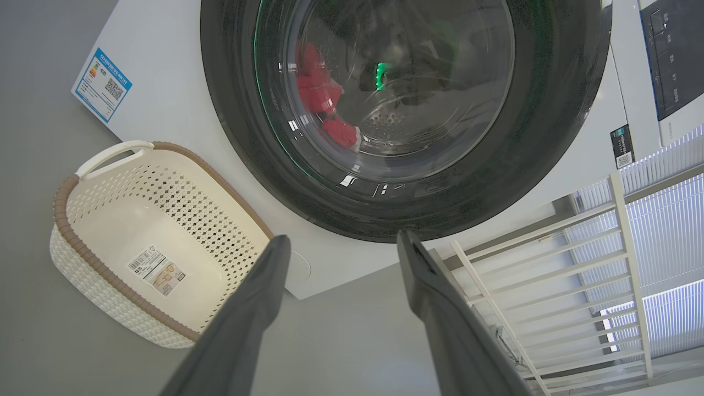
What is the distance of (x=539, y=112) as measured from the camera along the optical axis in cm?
30.5

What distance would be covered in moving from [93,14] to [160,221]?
1.468ft

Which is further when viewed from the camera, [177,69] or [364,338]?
[364,338]

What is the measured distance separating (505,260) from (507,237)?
153mm

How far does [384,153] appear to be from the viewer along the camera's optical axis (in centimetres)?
43.2

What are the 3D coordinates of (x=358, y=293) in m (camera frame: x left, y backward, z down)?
(-0.023, -0.853, 0.326)

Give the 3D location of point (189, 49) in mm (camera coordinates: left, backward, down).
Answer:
(213, -340, -189)

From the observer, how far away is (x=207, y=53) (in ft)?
1.033

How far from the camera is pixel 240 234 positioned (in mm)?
470

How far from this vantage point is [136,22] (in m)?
0.329

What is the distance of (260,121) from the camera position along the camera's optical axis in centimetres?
35.2

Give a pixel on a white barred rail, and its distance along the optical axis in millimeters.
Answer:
[622,221], 1238 millimeters

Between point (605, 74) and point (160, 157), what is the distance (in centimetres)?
59.6

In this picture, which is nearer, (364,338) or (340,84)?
(340,84)

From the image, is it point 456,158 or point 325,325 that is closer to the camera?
point 456,158

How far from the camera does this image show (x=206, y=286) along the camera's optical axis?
0.458 metres

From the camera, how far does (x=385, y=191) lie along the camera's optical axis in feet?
1.294

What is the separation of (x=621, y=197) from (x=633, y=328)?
878 mm
